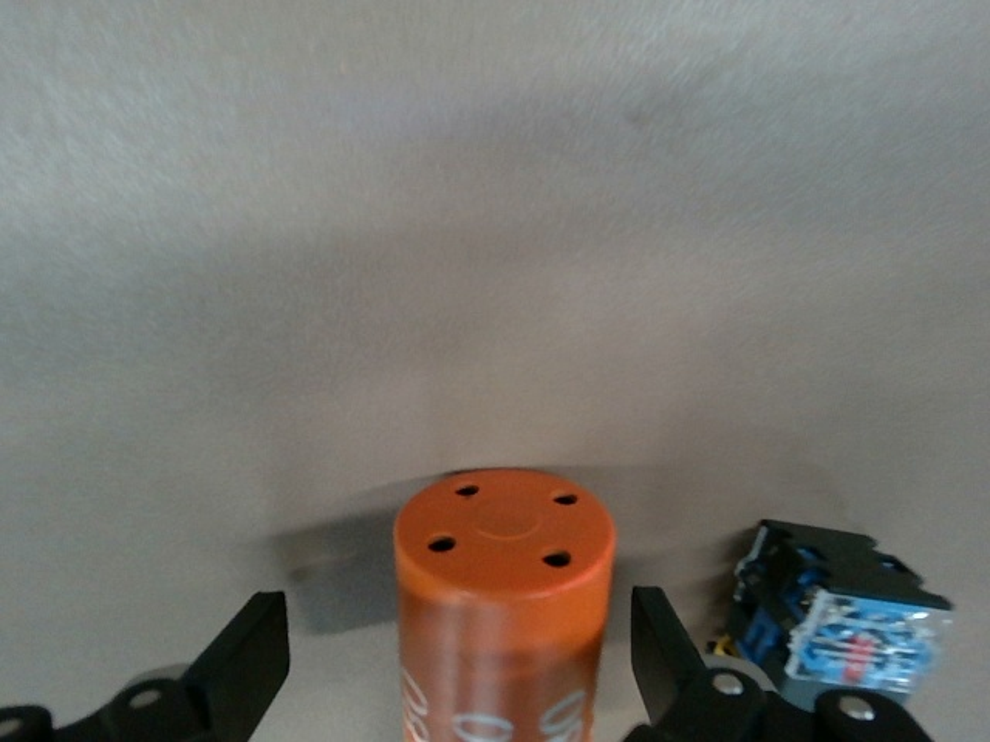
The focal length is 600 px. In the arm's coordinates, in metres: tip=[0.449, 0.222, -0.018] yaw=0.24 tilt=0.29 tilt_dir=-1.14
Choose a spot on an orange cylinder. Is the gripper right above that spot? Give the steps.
Orange cylinder: at (505, 582)
Spot straight below the gripper: (462, 604)
Offset right in the picture ≈ 0.010 m
Offset up in the picture ≈ 0.042 m
Picture right, in the arm's axes = (cos(yaw), sin(yaw)) = (cos(0.24), sin(0.24)) = (0.971, 0.238)
Picture up, in the arm's axes = (-sin(yaw), cos(yaw)) = (-0.238, 0.971)
Move = offset right × picture right + offset up × picture up = 0.010 × (0.971, 0.238) + 0.042 × (-0.238, 0.971) = (0.000, 0.043) m
Target = tip + move = (0.449, 0.222) + (0.000, 0.043) = (0.449, 0.265) m
Length of the move = √(0.000² + 0.043²) = 0.043 m
Lined up (within 0.02 m)? 0.043 ≥ 0.02, so no
